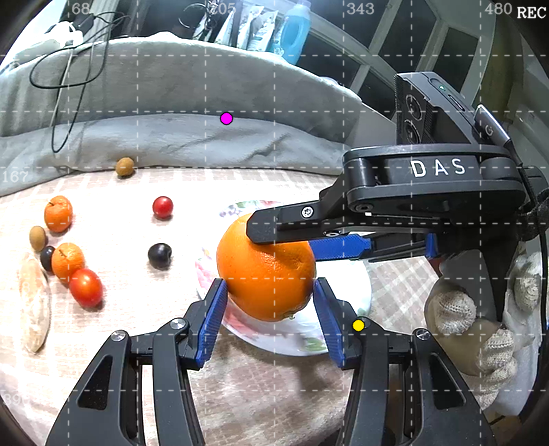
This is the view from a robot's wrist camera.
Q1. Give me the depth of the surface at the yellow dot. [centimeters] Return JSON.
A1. {"answer_cm": 7.2}

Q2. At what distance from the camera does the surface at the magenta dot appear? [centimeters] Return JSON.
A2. {"answer_cm": 31.7}

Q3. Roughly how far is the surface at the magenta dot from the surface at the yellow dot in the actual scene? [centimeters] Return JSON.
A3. {"answer_cm": 34.9}

